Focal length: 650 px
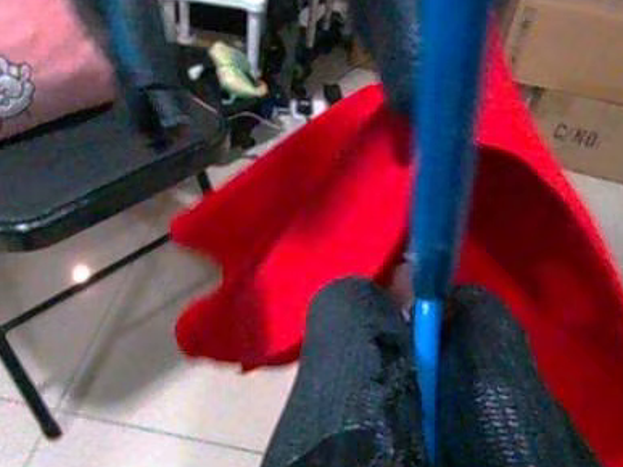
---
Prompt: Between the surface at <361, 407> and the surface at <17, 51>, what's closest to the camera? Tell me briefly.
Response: It's the surface at <361, 407>.

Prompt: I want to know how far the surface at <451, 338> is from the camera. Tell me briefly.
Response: I'd say 7.6 cm.

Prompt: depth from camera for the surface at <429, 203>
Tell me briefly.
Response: Estimated at 6.5 cm.

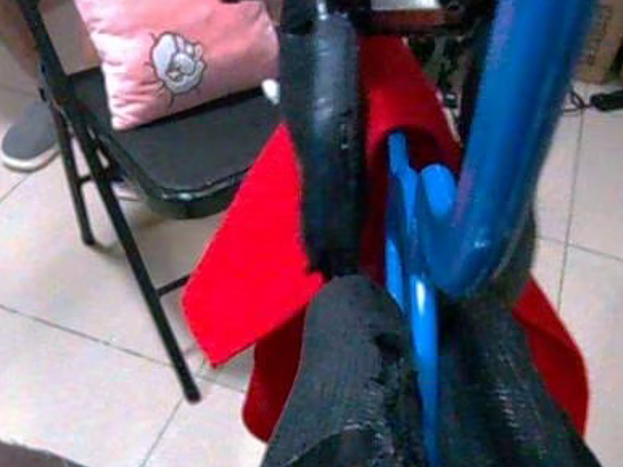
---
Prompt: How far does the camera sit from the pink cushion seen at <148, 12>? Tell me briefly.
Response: Somewhere near 85.3 cm.

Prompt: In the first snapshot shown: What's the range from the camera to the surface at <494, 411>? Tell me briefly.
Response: 6.4 cm from the camera.

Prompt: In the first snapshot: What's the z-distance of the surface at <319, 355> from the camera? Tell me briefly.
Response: 7.3 cm, roughly.

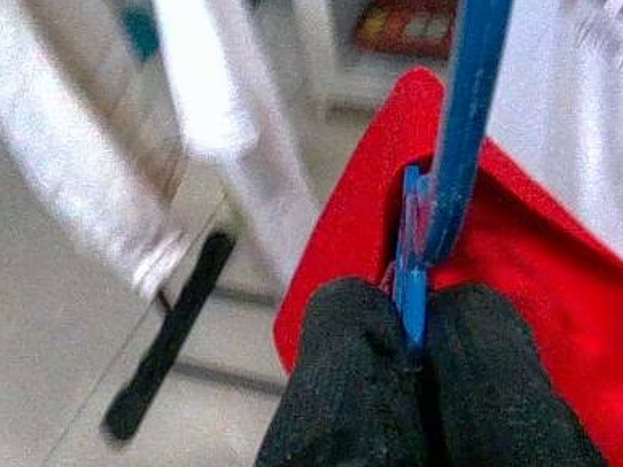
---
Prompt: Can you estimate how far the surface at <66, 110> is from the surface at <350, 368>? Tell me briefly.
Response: About 38.9 cm.

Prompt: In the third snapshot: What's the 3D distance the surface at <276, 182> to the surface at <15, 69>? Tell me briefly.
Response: Roughly 18.5 cm.

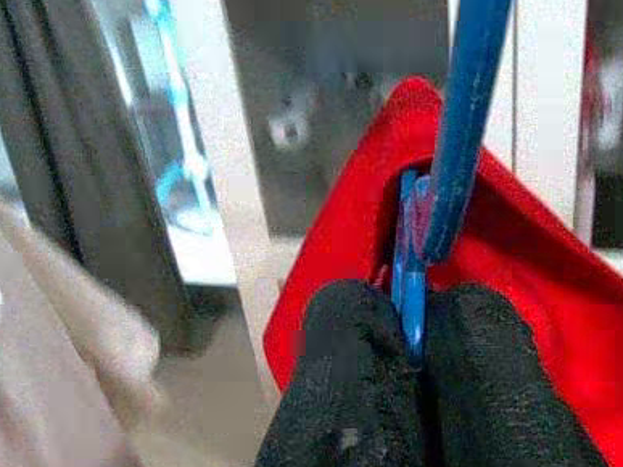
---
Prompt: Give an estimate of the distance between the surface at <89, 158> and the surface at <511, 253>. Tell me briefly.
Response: ~111.9 cm

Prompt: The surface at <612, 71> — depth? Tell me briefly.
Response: About 63.0 cm.

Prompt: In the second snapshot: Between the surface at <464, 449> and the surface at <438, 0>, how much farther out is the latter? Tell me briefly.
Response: 9.5 cm.

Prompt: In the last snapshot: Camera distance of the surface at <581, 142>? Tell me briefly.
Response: Close to 66.4 cm.

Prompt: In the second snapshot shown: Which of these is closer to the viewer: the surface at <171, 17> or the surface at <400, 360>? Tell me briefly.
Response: The surface at <400, 360>, it seems.

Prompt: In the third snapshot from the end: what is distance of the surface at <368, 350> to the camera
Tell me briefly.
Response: Looks like 6.9 cm.

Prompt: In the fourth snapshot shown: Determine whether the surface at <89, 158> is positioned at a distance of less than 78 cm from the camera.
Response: No.

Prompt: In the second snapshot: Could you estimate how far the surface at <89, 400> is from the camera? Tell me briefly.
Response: Looks like 105.2 cm.

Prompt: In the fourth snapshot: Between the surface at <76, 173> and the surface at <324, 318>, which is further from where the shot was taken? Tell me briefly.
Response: That would be the surface at <76, 173>.

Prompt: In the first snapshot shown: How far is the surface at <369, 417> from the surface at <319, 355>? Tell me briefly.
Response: Looks like 1.2 cm.

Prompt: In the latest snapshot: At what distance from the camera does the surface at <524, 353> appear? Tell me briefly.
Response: I'd estimate 7.1 cm.

